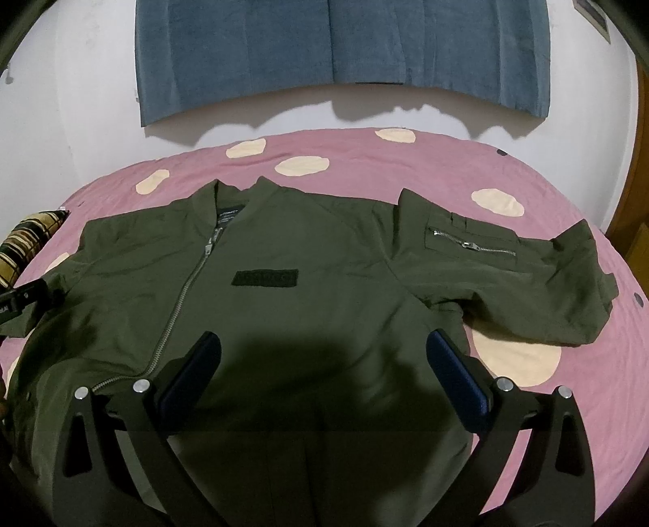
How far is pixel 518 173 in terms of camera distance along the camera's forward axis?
1.416ft

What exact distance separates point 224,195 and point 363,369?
0.347 m

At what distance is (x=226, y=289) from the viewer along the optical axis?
0.239m

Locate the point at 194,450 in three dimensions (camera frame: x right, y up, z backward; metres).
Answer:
(-0.091, -0.132, -0.122)

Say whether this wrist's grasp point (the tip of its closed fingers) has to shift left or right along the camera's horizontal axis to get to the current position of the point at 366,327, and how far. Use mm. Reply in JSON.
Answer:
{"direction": "right", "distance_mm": 31}

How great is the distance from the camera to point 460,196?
35.8cm

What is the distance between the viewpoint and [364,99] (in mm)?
689

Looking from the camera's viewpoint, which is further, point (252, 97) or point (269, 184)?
point (252, 97)

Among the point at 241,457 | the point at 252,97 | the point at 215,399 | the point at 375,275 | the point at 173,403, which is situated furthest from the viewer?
the point at 252,97

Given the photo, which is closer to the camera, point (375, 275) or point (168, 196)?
point (375, 275)

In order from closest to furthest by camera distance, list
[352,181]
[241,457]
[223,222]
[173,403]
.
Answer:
[173,403] → [241,457] → [223,222] → [352,181]

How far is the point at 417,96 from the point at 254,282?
2.675ft

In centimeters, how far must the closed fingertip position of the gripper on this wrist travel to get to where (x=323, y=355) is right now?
5.7

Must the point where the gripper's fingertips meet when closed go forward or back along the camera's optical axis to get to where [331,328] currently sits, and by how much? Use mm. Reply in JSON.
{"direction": "forward", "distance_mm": 64}

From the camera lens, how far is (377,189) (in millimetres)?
380

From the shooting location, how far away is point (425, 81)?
0.576 m

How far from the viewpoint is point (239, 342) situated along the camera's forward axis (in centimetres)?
19.2

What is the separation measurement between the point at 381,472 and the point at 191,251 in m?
0.305

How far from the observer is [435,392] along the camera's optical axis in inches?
5.53

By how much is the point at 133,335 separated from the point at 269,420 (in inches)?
6.71

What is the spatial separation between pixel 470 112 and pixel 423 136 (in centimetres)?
37.8

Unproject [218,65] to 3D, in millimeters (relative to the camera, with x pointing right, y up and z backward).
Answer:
(-313, 588, -516)

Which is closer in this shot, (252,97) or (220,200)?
(220,200)

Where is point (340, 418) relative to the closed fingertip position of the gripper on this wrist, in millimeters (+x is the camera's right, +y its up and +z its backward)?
(9, -64, -10)

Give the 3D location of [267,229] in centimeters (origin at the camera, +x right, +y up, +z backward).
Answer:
(-7.1, 4.2, -30.3)

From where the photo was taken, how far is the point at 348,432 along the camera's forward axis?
132 millimetres

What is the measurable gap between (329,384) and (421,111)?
0.879 m
